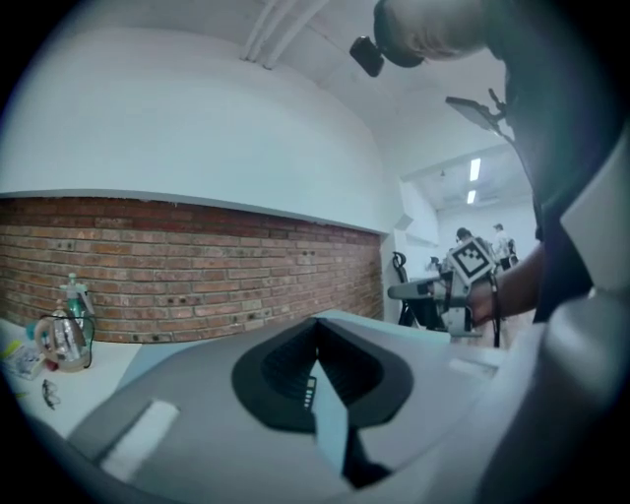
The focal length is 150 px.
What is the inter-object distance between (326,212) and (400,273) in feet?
2.98

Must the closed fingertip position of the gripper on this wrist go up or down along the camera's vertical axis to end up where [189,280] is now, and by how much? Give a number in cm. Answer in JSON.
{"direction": "down", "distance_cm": 9.9}

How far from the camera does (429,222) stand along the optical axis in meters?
3.58

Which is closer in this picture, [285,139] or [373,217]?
[285,139]

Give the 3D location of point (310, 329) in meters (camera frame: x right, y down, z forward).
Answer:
(-0.004, 0.058, 0.097)

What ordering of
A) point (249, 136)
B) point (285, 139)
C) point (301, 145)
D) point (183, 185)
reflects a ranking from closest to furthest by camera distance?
point (183, 185), point (249, 136), point (285, 139), point (301, 145)

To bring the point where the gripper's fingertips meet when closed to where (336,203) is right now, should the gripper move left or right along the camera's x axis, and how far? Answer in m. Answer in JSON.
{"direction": "right", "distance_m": 0.129}

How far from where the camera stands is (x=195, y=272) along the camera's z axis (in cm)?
56.6

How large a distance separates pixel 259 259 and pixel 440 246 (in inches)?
228.51

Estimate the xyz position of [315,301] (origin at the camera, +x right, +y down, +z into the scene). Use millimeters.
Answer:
(-10, 378, 978)

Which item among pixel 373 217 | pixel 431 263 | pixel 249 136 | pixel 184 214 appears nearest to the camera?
pixel 184 214

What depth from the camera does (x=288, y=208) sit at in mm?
782

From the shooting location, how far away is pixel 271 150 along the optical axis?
29.30 inches

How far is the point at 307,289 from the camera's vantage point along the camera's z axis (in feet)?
3.12

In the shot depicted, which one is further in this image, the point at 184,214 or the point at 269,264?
the point at 269,264

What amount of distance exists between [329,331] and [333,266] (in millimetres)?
1052

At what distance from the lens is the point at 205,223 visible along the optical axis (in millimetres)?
616

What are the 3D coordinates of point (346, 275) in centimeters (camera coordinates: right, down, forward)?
(25.2, 24.3, 122.7)

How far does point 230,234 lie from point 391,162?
1.96m

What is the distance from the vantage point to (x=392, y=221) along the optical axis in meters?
1.59

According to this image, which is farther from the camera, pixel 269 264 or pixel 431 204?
pixel 431 204

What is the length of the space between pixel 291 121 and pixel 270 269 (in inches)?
39.95

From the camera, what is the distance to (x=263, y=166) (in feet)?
2.31

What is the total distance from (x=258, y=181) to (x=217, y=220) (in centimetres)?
28.4

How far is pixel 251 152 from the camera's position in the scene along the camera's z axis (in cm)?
66.7

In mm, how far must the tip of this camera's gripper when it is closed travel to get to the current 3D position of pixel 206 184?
705

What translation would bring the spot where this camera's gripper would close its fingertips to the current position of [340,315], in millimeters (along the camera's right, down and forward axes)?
(144, 402, 812)
